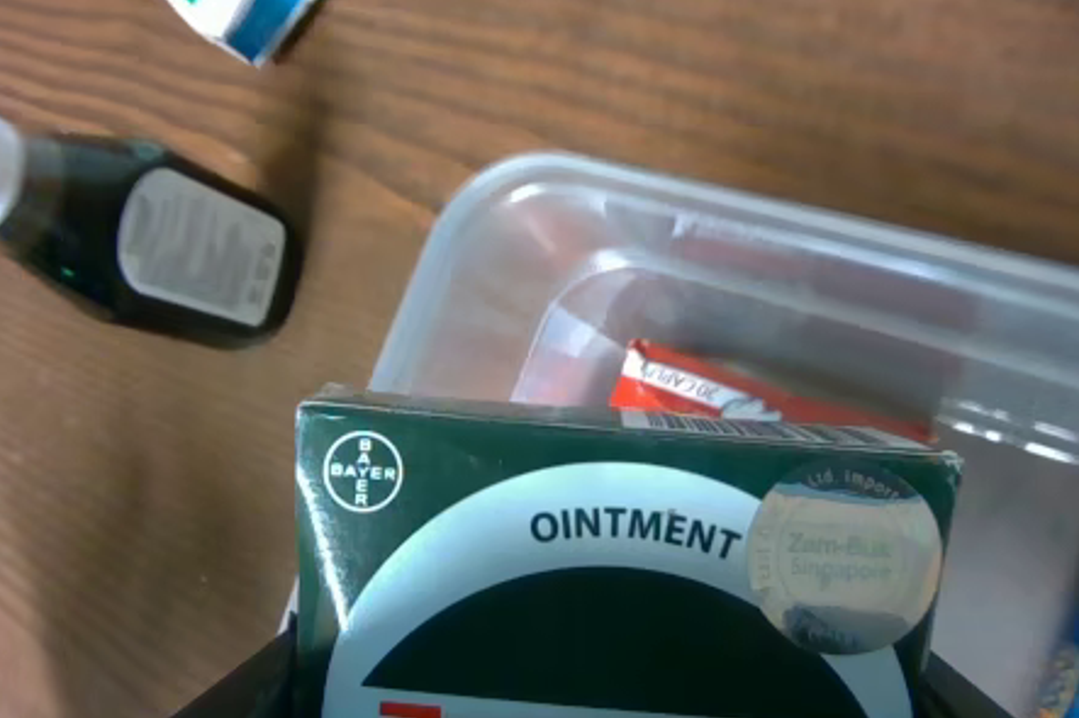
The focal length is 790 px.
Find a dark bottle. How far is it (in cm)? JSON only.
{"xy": [171, 251], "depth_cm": 21.9}
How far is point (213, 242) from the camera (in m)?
0.231
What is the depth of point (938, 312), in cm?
11.4
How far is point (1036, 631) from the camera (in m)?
0.179
